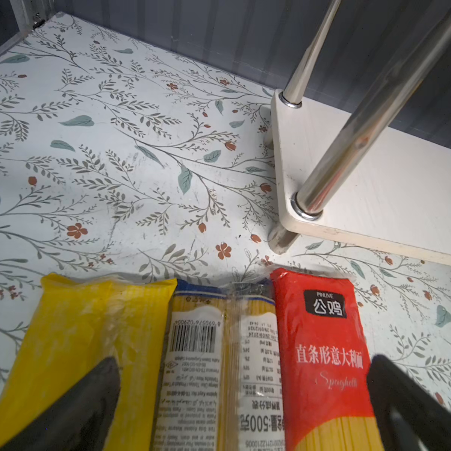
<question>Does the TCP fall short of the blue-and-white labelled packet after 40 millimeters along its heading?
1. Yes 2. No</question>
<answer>1. Yes</answer>
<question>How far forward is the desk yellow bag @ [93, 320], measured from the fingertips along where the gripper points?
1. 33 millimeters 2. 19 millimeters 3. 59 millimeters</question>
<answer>3. 59 millimeters</answer>
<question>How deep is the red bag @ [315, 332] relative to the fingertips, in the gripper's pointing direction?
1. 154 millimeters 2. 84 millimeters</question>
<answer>2. 84 millimeters</answer>
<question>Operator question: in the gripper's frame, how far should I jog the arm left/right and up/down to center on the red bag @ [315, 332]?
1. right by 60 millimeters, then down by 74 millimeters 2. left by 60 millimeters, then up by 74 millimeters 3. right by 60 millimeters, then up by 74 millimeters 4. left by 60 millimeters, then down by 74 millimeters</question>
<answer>1. right by 60 millimeters, then down by 74 millimeters</answer>
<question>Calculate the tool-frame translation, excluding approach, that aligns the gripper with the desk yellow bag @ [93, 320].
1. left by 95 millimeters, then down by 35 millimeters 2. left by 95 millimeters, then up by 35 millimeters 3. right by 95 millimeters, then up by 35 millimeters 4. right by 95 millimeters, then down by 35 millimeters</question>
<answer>1. left by 95 millimeters, then down by 35 millimeters</answer>
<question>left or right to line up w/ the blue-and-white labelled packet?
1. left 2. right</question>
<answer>1. left</answer>
